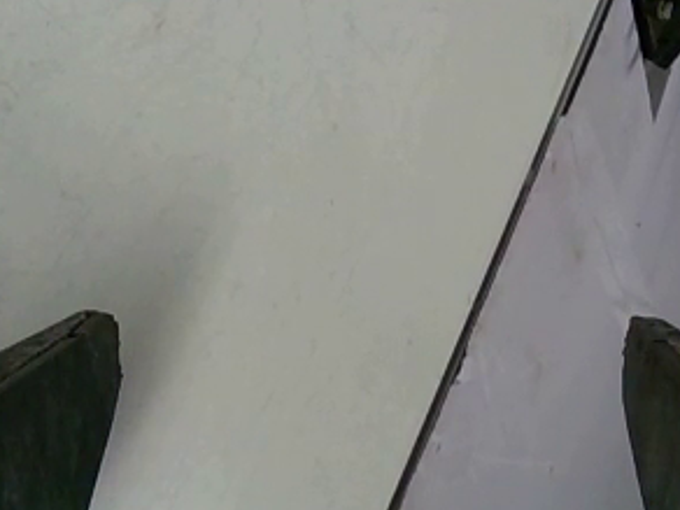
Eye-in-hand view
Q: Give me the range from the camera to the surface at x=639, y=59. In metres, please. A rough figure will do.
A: 0.50 m.
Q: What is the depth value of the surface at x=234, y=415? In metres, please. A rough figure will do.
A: 0.27 m.
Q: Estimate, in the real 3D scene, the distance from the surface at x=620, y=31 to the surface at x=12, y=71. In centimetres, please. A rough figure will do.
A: 36 cm.
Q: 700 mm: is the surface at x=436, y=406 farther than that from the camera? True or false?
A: False.
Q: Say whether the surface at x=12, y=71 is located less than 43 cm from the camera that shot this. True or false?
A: True.
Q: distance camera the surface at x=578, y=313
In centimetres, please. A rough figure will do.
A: 50 cm.
